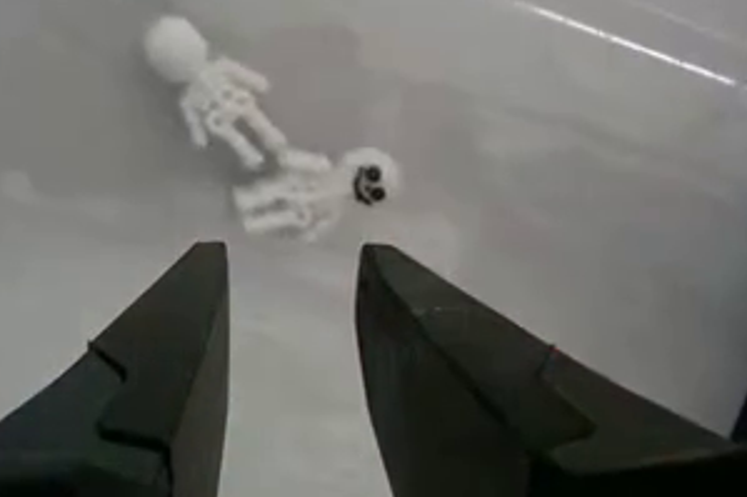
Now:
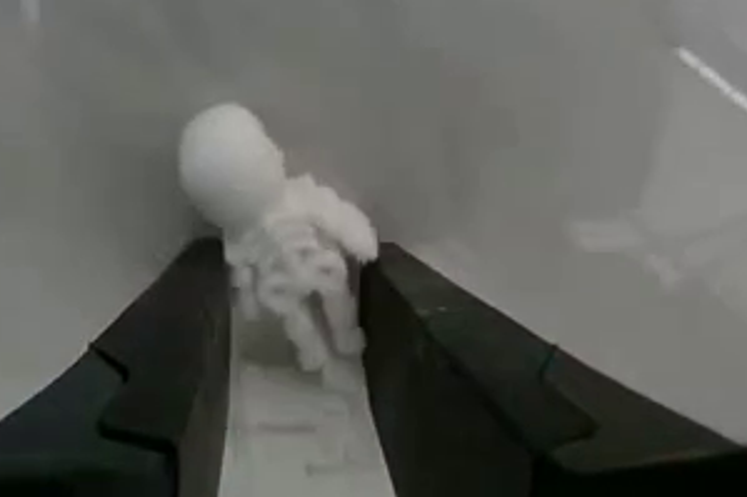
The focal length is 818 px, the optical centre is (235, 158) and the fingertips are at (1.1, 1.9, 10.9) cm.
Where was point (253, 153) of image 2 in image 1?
[192, 42]
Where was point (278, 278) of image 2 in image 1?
[215, 113]
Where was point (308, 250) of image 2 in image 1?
[229, 91]
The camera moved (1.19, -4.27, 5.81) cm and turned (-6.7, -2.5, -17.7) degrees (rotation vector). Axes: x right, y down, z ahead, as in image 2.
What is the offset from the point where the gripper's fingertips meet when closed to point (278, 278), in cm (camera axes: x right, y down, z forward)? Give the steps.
Same point in image 1: (215, 113)
Lens distortion: small
With the camera's turn undone = (215, 113) rotated by (6.7, 2.5, 17.7) degrees = (280, 19)
Shift in y = 19 - 278 = -259 px
Pixels from centre = 19 - 158 = -139 px
Depth = (focal length * move down - pixels from centre * move ahead) / shift = (818 * (-4.27) - (-139) * 5.81) / (-259) = (-3492.86 - (-807.59)) / (-259) = -2685.27 / (-259) = 10.4 cm
Right of the camera = (x - centre x) * depth / focal length = (278 - 235) * 10.4 / 818 = 0.5 cm
Down from the camera = (y - centre y) * depth / focal length = (278 - 158) * 10.4 / 818 = 1.5 cm
From the fingertips = (right, down, depth) - fingertips = (0.5, 1.5, 10.4) - (1.1, 1.9, 10.9) = (-0.6, -0.4, -0.5) cm
Would the fingertips close on that exact spot? yes
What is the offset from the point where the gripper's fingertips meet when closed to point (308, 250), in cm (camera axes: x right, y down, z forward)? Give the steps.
Same point in image 1: (229, 91)
Lens distortion: small
With the camera's turn undone = (229, 91) rotated by (6.7, 2.5, 17.7) degrees = (300, 2)
Shift in y = 2 - 250 = -248 px
Pixels from centre = 2 - 158 = -156 px
Depth = (focal length * move down - pixels from centre * move ahead) / shift = (818 * (-4.27) - (-156) * 5.81) / (-248) = (-3492.86 - (-906.36)) / (-248) = -2586.5 / (-248) = 10.4 cm
Right of the camera = (x - centre x) * depth / focal length = (308 - 235) * 10.4 / 818 = 0.9 cm
Down from the camera = (y - centre y) * depth / focal length = (250 - 158) * 10.4 / 818 = 1.2 cm
From the fingertips = (right, down, depth) - fingertips = (0.9, 1.2, 10.4) - (1.1, 1.9, 10.9) = (-0.2, -0.7, -0.5) cm
Would the fingertips close on that exact spot? yes
